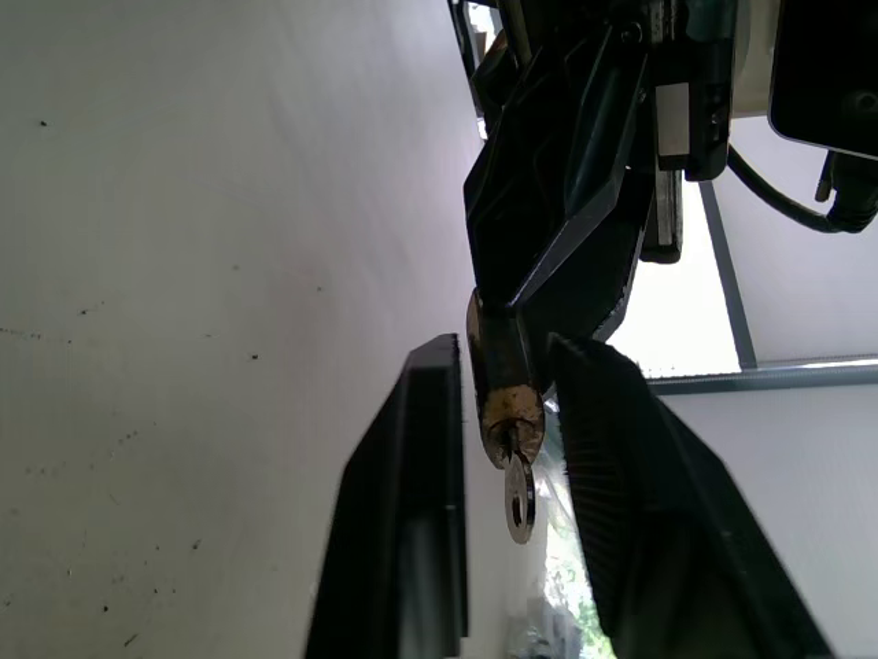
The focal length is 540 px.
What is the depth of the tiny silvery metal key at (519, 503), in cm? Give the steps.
Real span ~ 1.5 cm
Edge pixels: (519, 455), (519, 542)
Apparent span = 542 - 455 = 87 px
Depth = focal length * real span / apparent span = 540 * 1.5 / 87 = 9.3 cm
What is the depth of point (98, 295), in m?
0.139
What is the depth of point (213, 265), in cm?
18.3
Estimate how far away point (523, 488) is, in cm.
8.9
